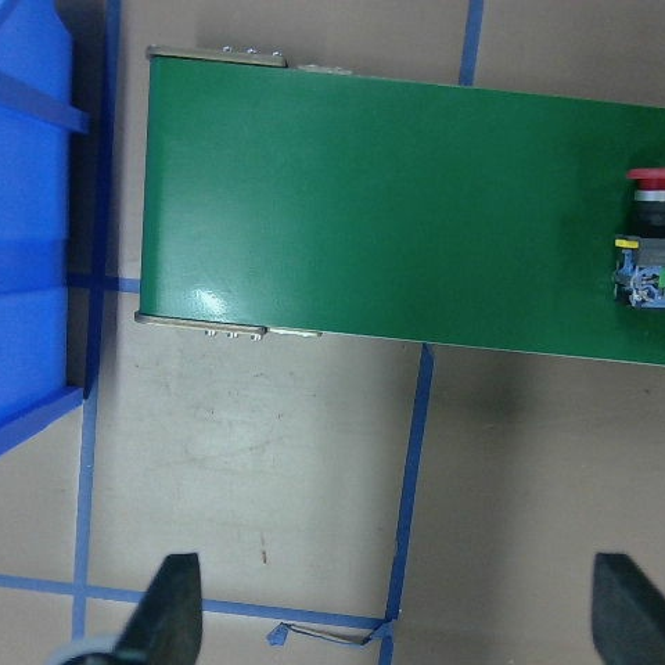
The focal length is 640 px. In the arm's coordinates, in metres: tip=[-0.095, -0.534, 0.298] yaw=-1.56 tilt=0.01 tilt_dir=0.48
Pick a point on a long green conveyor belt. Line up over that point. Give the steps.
Long green conveyor belt: pixel (319, 201)
Where the gripper would land: (375, 370)
Offset right in the picture ~ -0.033 m
Offset up in the picture ~ 0.113 m
Picture right, in the arm's axes = (cos(yaw), sin(yaw)) = (cos(-1.56), sin(-1.56)) = (0.011, -1.000)
Picture up, in the arm's axes = (-sin(yaw), cos(yaw)) = (1.000, 0.011)
Move = offset right * picture right + offset up * picture up = -0.033 * (0.011, -1.000) + 0.113 * (1.000, 0.011) = (0.113, 0.034) m
Target = tip + move = (-0.095, -0.534) + (0.113, 0.034) = (0.018, -0.500) m
Length of the move = sqrt(0.113**2 + 0.034**2) = 0.118 m
Already lined up (within 0.02 m)? 0.118 >= 0.02, so no
